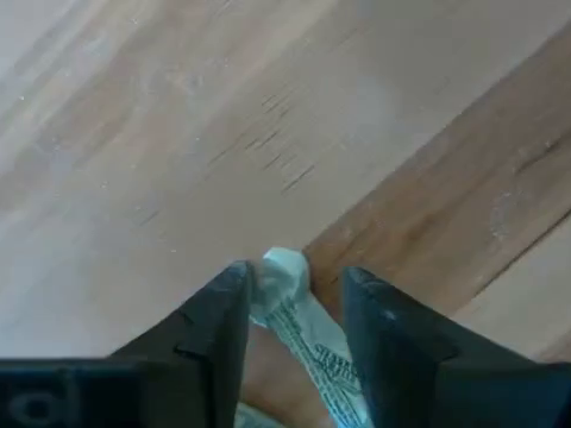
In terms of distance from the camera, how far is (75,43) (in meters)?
0.080

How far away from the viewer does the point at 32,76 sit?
8.0 cm

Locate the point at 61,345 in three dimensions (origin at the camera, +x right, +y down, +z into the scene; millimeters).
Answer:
(-56, 33, 92)

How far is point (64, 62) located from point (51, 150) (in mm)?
19

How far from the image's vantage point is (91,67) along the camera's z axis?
0.081 meters

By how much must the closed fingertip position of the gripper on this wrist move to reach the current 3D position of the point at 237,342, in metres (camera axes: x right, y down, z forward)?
(-0.015, 0.009, -0.022)

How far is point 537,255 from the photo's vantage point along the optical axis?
0.095 metres

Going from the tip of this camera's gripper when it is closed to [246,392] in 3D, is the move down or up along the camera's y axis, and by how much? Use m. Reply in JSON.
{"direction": "down", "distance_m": 0.027}

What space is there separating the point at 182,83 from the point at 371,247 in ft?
0.184

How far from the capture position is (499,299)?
0.096 meters

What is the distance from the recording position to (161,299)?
0.299 ft

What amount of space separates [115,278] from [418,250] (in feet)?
0.234

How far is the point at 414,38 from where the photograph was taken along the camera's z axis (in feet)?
0.277

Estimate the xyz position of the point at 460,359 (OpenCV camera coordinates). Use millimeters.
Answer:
(27, 22, 60)

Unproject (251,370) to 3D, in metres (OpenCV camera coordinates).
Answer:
(-0.009, 0.041, 0.100)

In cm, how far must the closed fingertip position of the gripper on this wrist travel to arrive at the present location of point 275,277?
1.9

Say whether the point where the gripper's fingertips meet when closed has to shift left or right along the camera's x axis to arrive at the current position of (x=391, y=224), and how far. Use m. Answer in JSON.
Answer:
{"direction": "right", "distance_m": 0.020}

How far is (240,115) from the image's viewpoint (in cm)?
8.5

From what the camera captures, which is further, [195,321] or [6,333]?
[6,333]

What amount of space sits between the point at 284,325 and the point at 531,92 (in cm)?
7.8

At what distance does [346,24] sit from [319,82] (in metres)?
0.013

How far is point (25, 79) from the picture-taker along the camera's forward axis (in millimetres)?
80

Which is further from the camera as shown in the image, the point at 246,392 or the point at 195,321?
the point at 246,392

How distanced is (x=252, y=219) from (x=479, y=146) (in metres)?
0.054
